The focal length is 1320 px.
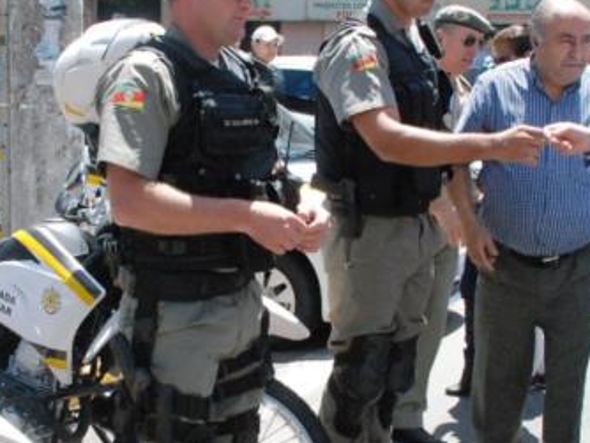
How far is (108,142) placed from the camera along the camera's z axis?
322 centimetres

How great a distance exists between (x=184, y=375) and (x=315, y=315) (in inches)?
165

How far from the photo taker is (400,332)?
4703 millimetres

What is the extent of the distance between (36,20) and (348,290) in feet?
7.49

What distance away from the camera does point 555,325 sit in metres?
4.96

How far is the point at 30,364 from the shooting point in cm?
437

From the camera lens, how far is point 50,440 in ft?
14.1

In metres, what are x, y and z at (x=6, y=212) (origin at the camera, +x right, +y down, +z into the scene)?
(-1.40, -0.05, 6.32)

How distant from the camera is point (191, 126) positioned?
3.37m

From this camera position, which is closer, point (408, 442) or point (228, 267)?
point (228, 267)

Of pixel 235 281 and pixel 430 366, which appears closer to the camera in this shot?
pixel 235 281

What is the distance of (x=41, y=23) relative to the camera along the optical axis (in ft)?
19.6

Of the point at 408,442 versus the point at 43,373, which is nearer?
the point at 43,373

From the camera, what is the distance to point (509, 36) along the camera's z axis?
8.89 m

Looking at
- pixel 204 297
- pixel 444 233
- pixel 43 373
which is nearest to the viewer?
pixel 204 297

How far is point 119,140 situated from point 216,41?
434 mm

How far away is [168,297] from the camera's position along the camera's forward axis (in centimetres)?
339

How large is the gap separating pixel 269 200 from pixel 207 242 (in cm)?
28

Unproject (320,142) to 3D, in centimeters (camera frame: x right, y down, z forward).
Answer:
(9, -27, 460)

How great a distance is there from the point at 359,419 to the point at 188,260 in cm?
141

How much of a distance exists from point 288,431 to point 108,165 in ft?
4.67

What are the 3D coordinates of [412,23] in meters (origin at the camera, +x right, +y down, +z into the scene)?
(0.40, -0.68, 4.67)

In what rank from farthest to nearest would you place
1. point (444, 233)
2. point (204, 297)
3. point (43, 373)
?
point (444, 233) → point (43, 373) → point (204, 297)
